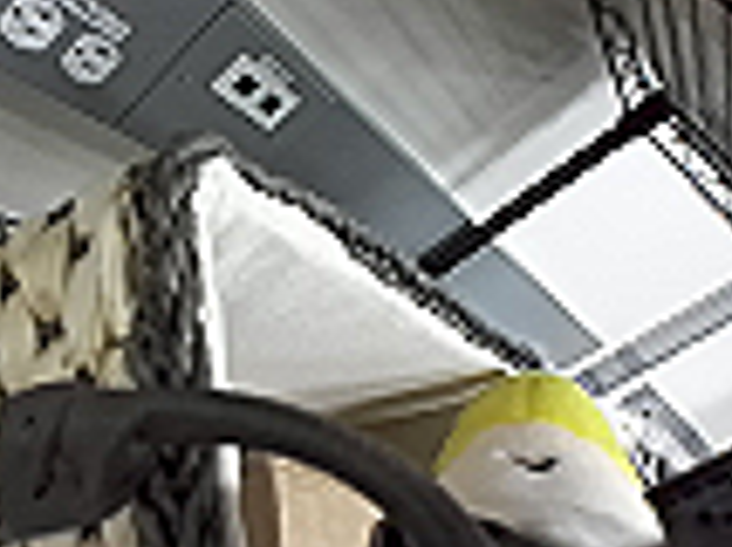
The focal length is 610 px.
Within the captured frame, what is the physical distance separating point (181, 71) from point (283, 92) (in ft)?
0.269

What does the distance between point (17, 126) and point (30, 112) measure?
0.59 inches

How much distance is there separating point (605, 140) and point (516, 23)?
0.186m

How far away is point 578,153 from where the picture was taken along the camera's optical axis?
2.307ft

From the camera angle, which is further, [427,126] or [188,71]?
[427,126]

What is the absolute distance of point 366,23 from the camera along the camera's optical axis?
1.644ft

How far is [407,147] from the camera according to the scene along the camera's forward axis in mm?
650

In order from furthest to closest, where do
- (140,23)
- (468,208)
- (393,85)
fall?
(468,208) → (393,85) → (140,23)

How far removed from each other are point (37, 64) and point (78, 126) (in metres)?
0.106

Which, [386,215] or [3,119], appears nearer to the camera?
[3,119]

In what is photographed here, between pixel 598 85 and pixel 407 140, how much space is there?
241 mm

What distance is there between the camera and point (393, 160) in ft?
1.931

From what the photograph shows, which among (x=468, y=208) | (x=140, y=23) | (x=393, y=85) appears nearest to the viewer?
(x=140, y=23)

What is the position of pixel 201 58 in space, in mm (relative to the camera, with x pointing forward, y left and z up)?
(399, 109, 143)

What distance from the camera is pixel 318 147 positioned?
520 mm

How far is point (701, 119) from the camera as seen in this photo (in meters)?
0.585

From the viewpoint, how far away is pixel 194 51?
1.291 feet

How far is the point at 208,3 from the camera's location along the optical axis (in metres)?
0.373

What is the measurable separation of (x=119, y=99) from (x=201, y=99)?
0.186ft

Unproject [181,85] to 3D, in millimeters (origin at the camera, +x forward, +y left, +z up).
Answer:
(407, 126, 128)

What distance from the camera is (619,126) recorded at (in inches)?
27.13

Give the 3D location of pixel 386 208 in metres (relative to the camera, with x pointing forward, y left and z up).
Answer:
(0.646, -0.020, 0.068)

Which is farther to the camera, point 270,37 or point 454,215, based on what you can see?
point 454,215
